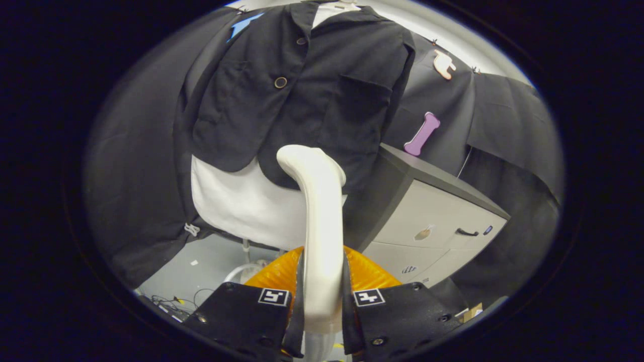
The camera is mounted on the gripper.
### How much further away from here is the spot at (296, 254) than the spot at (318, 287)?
32 millimetres.

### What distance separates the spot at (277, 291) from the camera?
59 millimetres.

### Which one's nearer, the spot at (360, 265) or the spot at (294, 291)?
The spot at (294, 291).

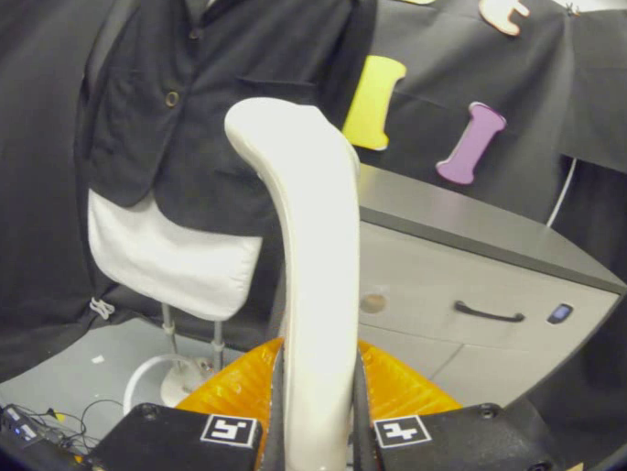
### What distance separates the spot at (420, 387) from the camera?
87 millimetres.

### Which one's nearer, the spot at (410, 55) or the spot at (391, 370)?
The spot at (391, 370).

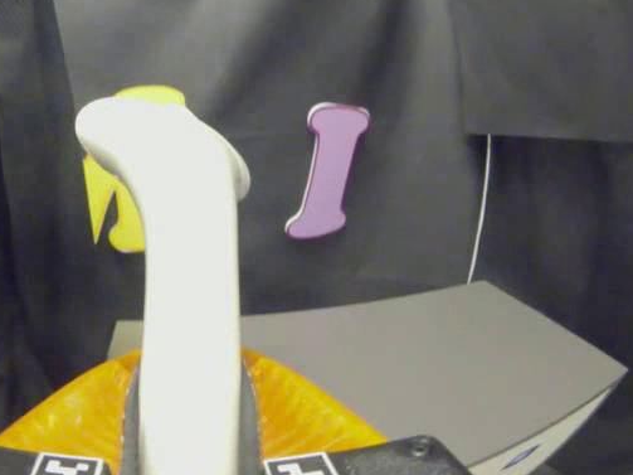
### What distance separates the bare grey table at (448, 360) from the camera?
358 millimetres.

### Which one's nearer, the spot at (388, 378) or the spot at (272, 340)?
The spot at (388, 378).

